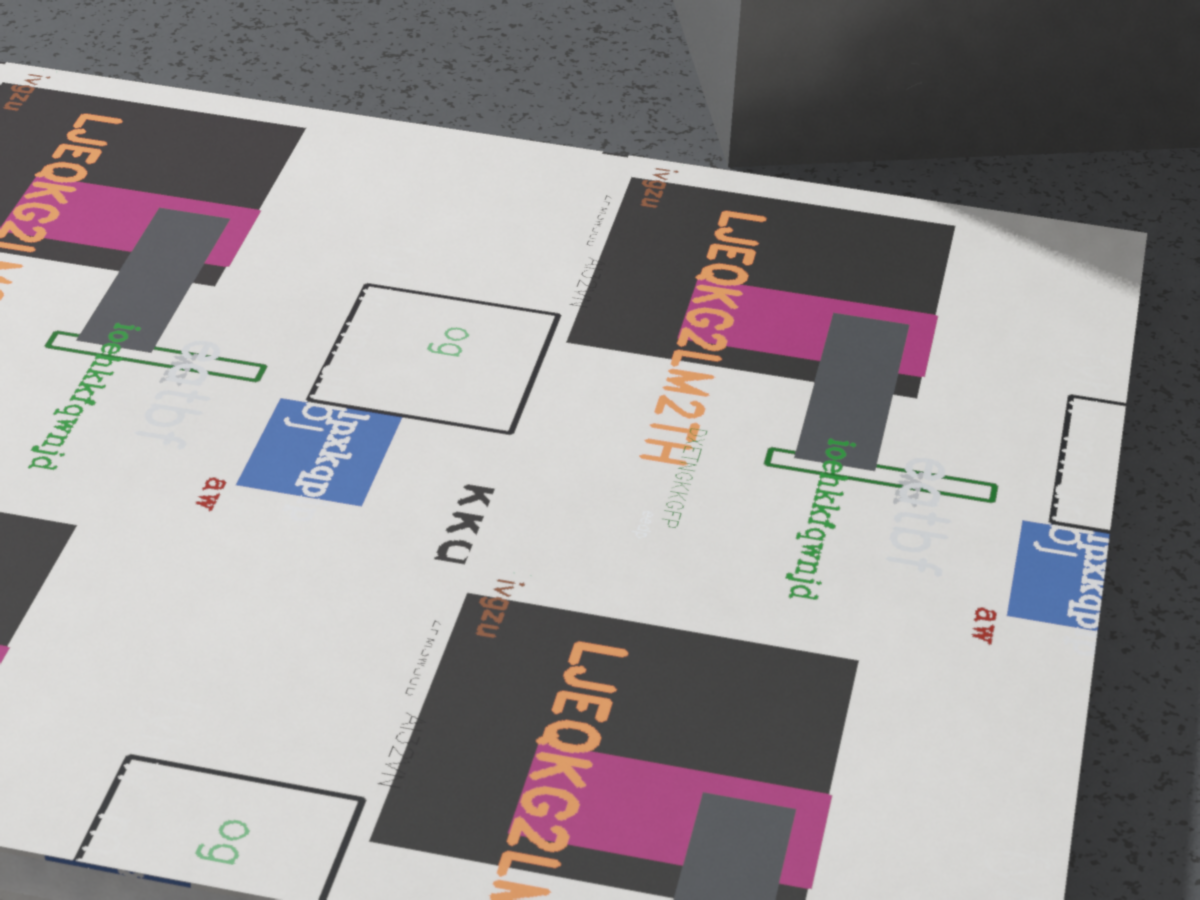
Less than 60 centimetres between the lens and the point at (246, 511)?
Yes
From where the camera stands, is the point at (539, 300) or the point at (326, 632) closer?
That's the point at (326, 632).
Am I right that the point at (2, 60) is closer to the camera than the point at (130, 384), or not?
No
